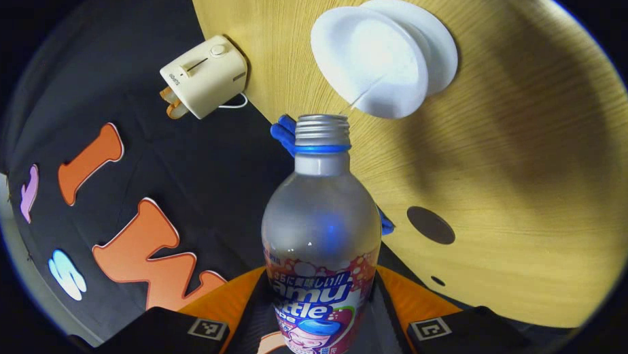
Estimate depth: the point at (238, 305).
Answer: 7.9 cm
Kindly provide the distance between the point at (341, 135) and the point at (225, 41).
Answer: 44.6 cm
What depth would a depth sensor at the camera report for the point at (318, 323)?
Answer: 9.0 cm
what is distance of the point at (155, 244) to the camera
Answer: 42.8 cm
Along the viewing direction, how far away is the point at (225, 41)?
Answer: 34.6 cm
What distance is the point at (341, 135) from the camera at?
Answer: 8.8 cm
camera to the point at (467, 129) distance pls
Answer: 14.0 cm
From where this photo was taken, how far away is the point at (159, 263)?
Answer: 41.8 cm
